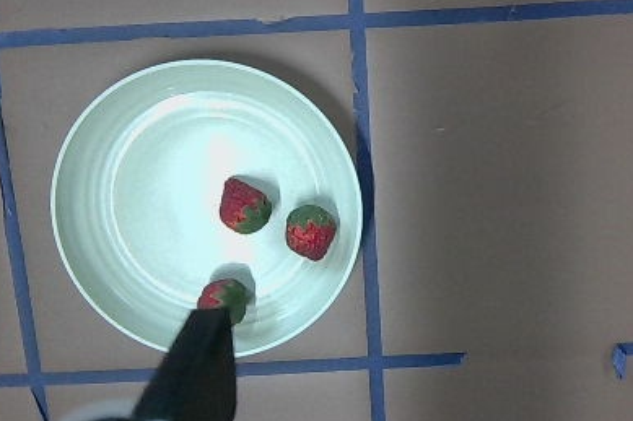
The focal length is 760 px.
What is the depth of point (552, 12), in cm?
48.6
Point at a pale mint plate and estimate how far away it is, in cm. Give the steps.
Position in the image: (148, 156)
Opposite edges: (51, 196), (361, 216)
Size in pixels = sqrt((361 - 51)**2 + (216 - 196)**2) = 311 px
True size ~ 19.7 cm
Distance from the camera = focal length * true size / size in pixels = 760 * 19.7 / 311 = 48.1 cm
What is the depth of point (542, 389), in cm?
53.4
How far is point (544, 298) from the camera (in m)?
0.521
